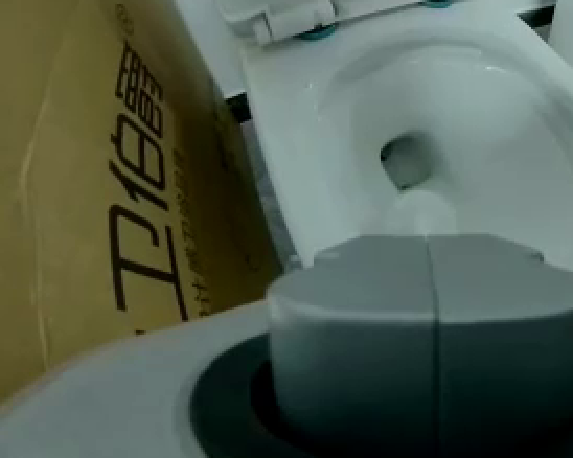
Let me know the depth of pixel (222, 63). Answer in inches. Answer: Roughly 24.8 inches from the viewpoint.
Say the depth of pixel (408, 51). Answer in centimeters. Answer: 33.2 centimeters.
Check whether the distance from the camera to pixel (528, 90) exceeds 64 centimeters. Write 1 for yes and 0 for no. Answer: 0
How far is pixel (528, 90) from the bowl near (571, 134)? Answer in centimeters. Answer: Close to 8.1 centimeters.
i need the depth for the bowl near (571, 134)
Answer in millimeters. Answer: It's roughly 237 millimeters from the lens.
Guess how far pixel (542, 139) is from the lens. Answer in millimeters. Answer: Approximately 282 millimeters.
